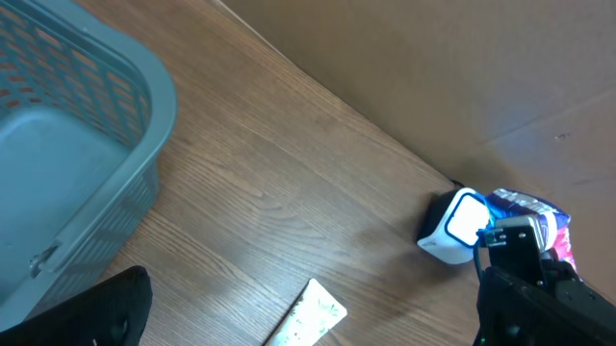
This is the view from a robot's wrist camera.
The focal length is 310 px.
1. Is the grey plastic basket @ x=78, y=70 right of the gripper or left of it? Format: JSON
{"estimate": "left"}
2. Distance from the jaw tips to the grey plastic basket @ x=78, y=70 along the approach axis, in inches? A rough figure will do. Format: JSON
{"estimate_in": 10}
